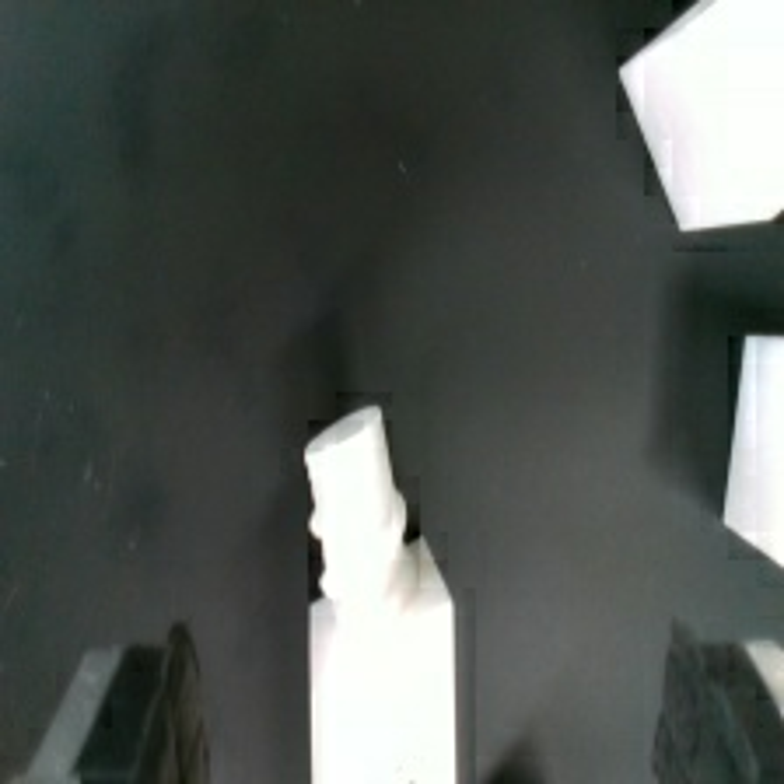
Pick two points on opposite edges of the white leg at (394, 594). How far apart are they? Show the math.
Actual span ≈ 3.2 cm
Opposite edges: (325, 596), (451, 594)
Span in the image = √((451 − 325)² + (596 − 594)²) = 126 px
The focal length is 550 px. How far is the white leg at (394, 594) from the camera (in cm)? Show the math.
Depth = focal length × actual span ÷ span in the image = 550 × 3.2 ÷ 126 = 14.0 cm
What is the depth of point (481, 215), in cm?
16.4
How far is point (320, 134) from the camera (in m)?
0.15
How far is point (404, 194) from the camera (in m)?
0.16
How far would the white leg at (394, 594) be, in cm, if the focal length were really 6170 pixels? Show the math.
Depth = focal length × actual span ÷ span in the image = 6170 × 3.2 ÷ 126 = 156.7 cm
